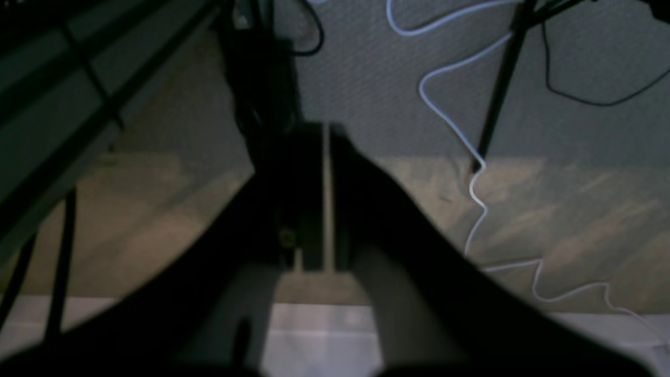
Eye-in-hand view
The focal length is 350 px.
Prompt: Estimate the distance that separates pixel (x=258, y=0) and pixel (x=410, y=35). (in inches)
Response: Around 10.0 in.

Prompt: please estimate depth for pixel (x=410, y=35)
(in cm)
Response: Around 58.6 cm.

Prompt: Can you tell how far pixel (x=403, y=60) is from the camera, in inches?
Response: Around 24.1 in.

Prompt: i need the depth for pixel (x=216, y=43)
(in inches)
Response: Around 23.2 in.

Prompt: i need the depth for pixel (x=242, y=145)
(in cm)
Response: Around 73.6 cm.

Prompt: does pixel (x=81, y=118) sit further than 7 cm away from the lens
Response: Yes.

